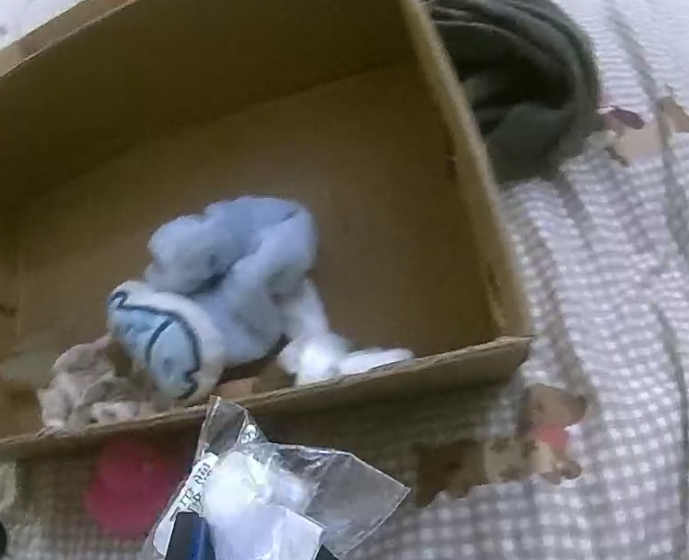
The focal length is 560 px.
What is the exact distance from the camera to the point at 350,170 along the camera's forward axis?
11.01 inches

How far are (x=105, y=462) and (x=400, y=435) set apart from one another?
0.128 metres

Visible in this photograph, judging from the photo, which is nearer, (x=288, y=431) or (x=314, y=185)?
(x=288, y=431)

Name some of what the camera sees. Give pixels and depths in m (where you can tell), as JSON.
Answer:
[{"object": "checked bedspread", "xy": [663, 486], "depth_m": 0.165}, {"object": "crinkly clear plastic bag", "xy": [270, 518]}]

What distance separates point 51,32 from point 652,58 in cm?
43.8

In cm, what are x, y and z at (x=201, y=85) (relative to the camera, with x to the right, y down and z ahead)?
(-7.3, -10.8, 28.2)

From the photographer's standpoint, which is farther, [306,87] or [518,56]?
[306,87]

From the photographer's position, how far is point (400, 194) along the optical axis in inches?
10.55

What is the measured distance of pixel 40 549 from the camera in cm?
22.7

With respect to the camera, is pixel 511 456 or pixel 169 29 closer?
pixel 511 456

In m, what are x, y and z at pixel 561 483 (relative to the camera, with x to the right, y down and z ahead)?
(0.079, 0.067, 0.175)

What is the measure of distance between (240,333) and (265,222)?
0.166 feet

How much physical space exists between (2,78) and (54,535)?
0.786ft

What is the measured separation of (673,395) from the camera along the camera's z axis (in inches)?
7.39

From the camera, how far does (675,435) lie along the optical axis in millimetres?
176

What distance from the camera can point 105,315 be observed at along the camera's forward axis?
291 millimetres

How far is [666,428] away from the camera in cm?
17.9

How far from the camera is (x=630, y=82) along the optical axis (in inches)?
11.47
